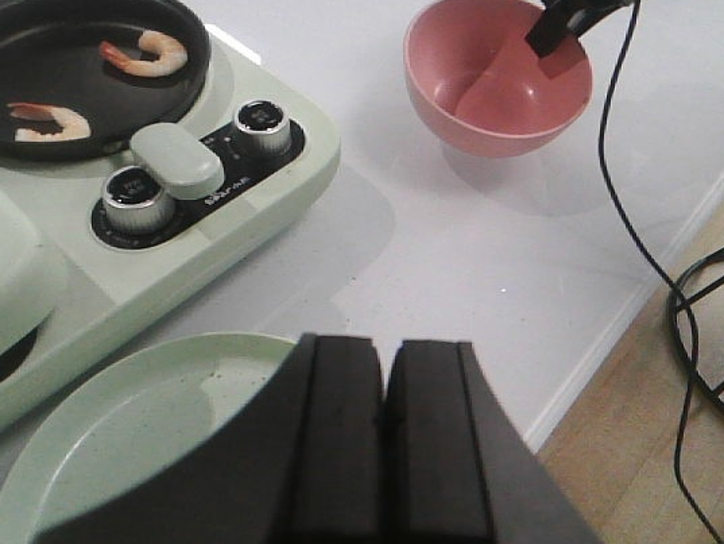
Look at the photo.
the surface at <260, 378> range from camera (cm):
36.7
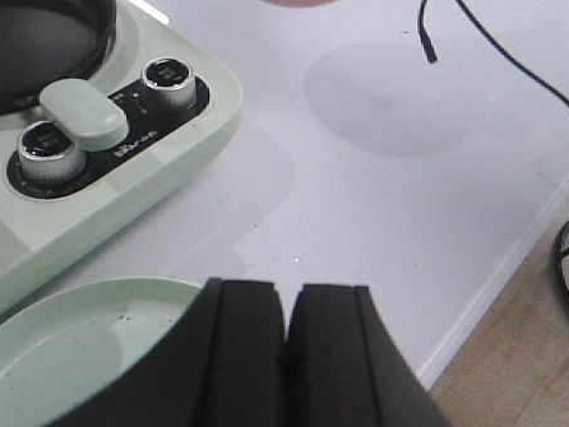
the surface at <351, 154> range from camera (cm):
46.2
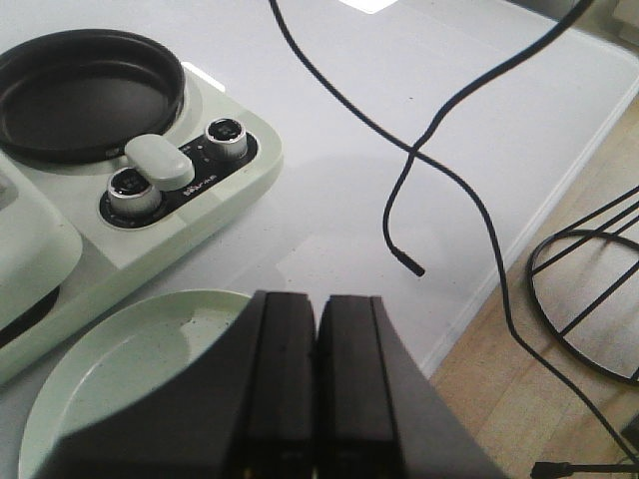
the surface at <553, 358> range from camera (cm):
119.3
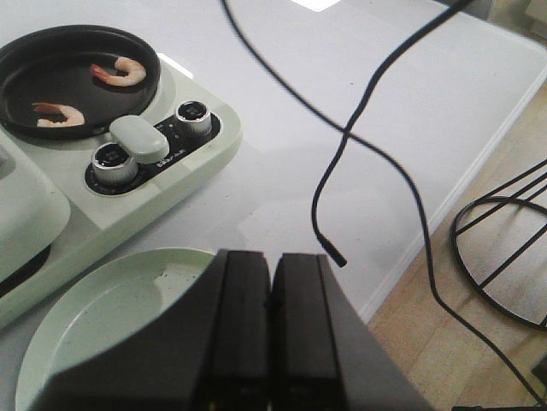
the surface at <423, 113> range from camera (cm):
53.8
